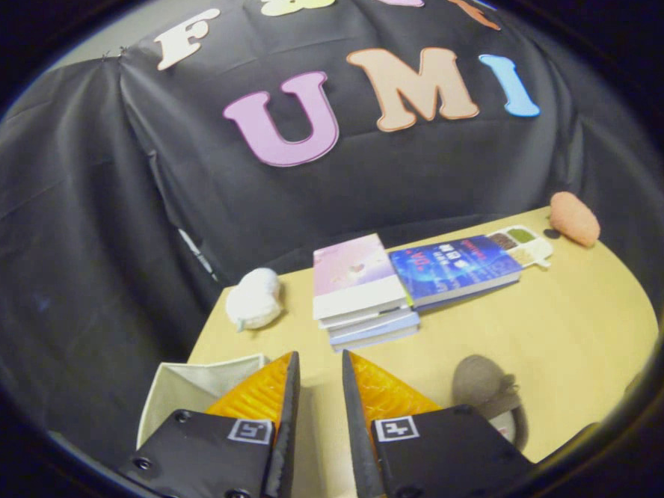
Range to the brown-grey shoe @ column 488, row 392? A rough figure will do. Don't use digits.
Twenty-one centimetres
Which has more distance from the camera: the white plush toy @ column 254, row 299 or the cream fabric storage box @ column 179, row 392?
The white plush toy
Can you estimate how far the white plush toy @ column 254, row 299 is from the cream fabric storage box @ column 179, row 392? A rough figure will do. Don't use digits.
Twenty-nine centimetres
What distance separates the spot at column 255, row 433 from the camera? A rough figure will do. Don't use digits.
Five centimetres
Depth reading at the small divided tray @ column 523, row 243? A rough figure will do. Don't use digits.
Fifty-two centimetres
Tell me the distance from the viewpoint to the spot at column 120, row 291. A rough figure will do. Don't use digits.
Forty-six centimetres
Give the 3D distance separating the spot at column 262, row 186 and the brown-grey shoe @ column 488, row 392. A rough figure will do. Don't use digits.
Eighty-one centimetres
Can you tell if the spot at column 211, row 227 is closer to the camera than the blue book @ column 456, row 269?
No
